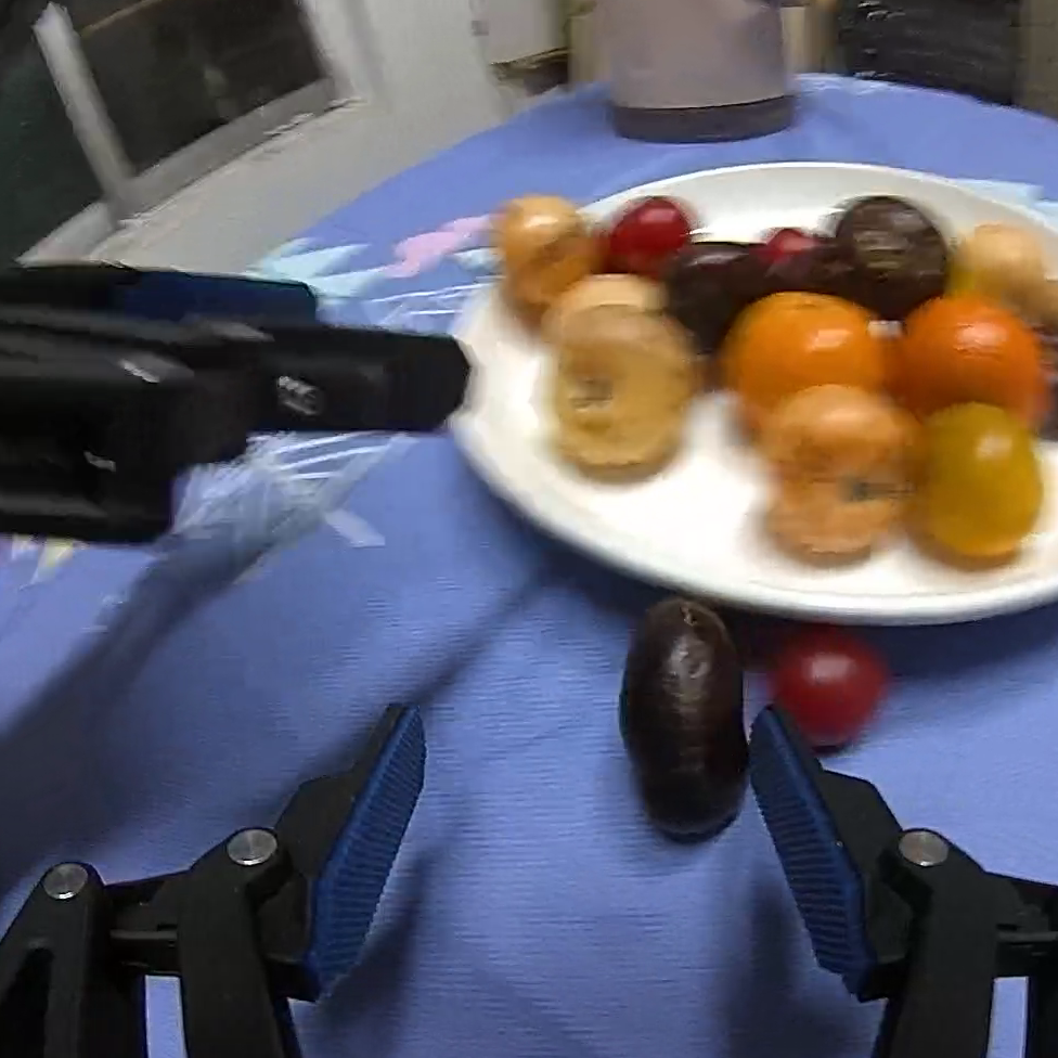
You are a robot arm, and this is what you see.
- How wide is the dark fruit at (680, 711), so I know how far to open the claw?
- 2.3 centimeters, roughly.
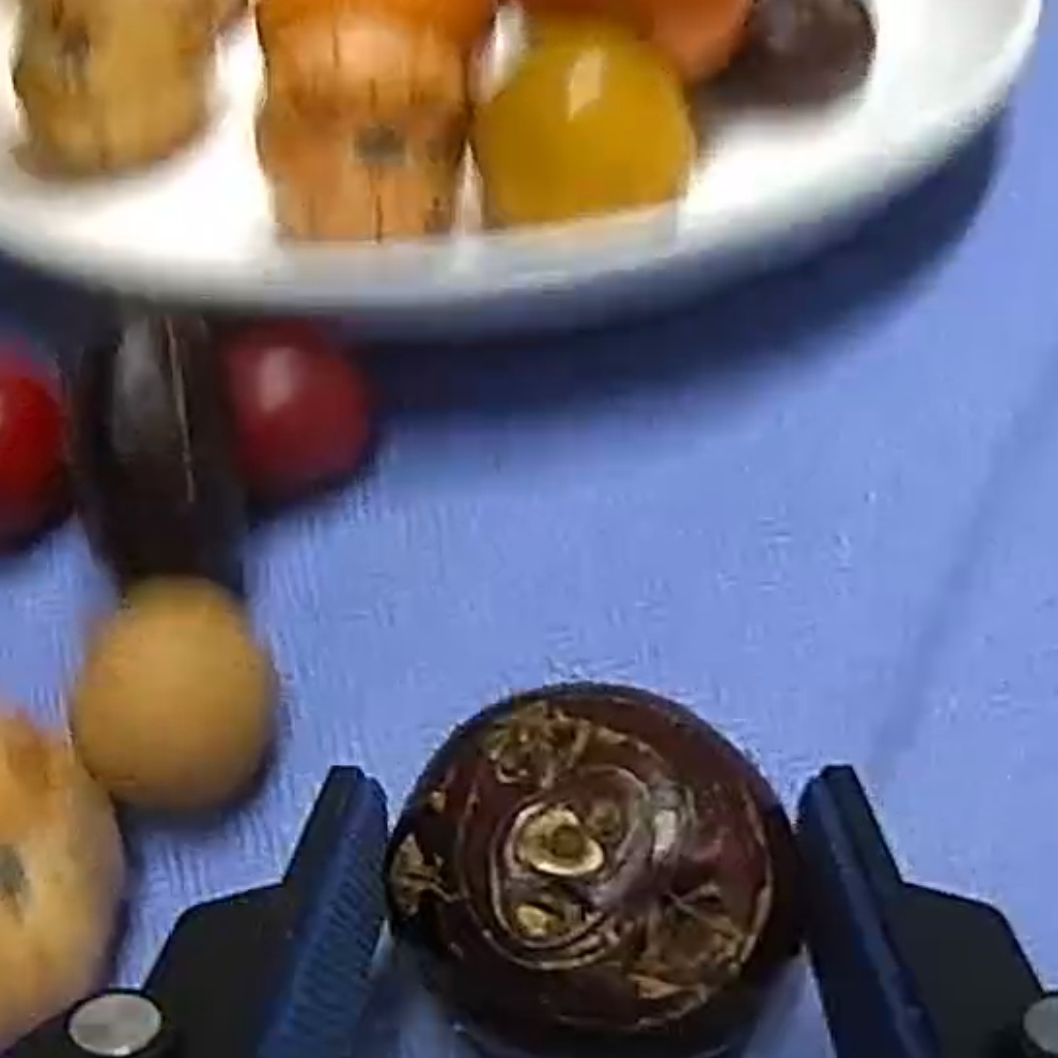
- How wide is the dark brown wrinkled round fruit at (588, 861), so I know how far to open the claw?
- 4.0 centimeters, roughly.
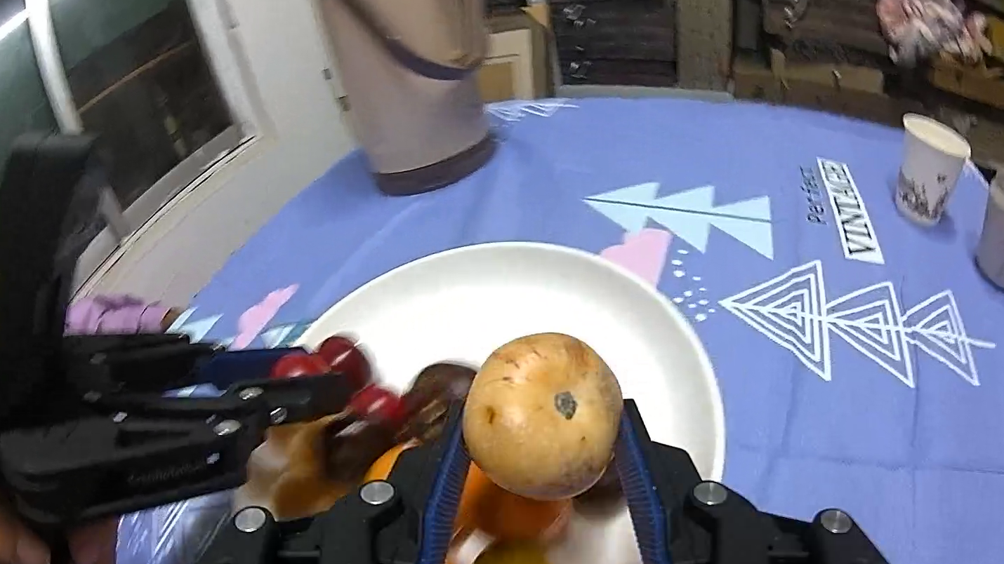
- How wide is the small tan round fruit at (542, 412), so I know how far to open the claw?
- 3.8 centimeters, roughly.
